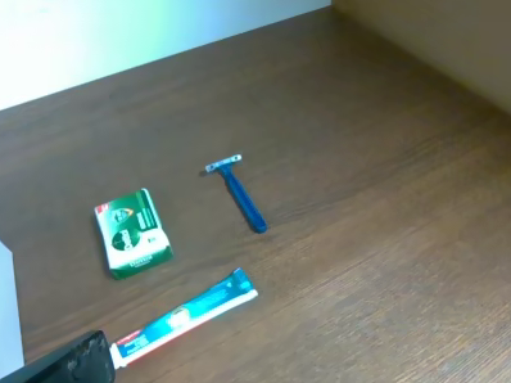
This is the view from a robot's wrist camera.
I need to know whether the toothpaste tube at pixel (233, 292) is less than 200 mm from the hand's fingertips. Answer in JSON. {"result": false}
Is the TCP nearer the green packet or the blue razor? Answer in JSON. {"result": "green packet"}
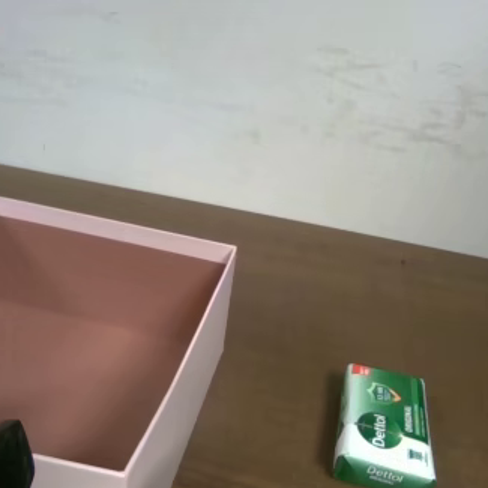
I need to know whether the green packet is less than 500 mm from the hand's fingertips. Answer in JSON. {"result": true}
